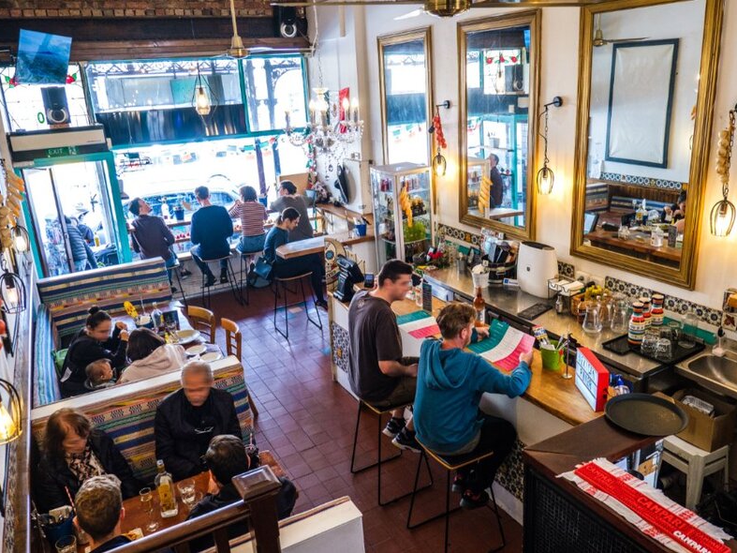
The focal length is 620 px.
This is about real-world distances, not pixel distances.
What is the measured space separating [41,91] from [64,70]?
0.51 metres

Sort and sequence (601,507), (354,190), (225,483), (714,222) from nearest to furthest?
(601,507) < (225,483) < (714,222) < (354,190)

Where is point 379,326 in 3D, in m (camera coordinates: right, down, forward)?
(0.07, 0.33, 4.05)

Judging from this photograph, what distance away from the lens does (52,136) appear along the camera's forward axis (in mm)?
6980

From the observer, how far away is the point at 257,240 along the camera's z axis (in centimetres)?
837

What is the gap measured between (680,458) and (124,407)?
3.46 meters

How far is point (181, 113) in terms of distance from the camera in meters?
8.58

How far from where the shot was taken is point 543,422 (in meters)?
3.49

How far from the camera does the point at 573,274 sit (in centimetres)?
520

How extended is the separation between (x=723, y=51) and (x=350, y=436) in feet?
12.4

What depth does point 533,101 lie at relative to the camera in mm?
5252

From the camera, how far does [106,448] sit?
3.60 metres

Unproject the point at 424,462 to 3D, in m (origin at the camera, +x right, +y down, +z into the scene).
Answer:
(0.43, 1.41, 4.69)

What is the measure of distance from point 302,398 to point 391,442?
1.19 metres

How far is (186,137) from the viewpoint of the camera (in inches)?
342

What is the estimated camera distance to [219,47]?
8317 mm

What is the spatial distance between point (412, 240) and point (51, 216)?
4569 millimetres

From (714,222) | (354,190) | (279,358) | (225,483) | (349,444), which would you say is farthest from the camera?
(354,190)

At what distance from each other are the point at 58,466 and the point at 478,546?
8.04 feet

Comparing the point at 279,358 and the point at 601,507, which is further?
the point at 279,358

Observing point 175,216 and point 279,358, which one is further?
point 175,216

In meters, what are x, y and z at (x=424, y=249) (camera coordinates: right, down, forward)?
(0.64, -0.30, 7.06)
